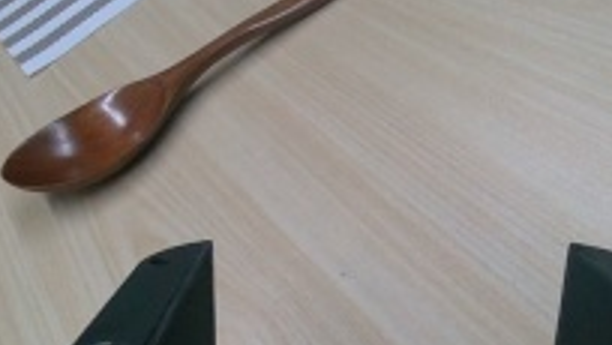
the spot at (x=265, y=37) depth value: 11 in
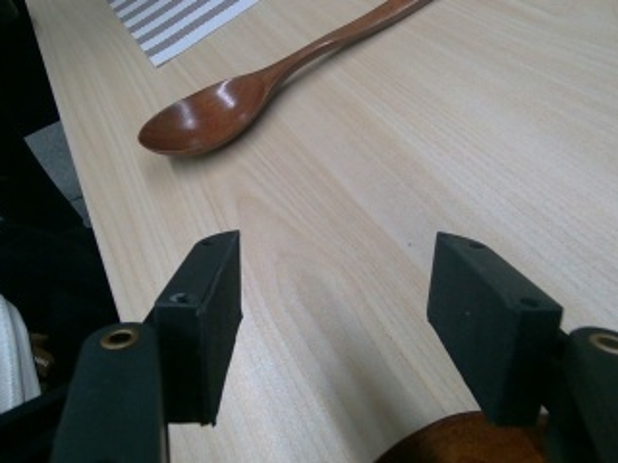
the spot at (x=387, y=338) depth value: 5 in
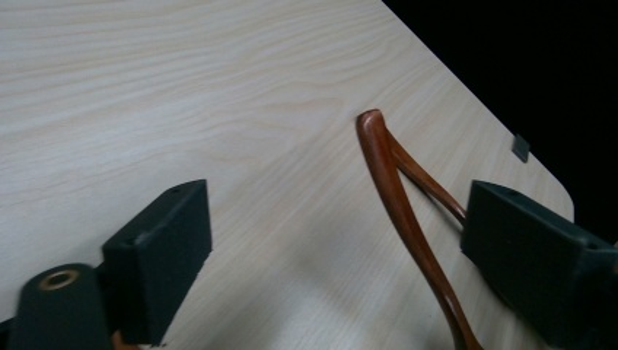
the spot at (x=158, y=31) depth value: 7 in
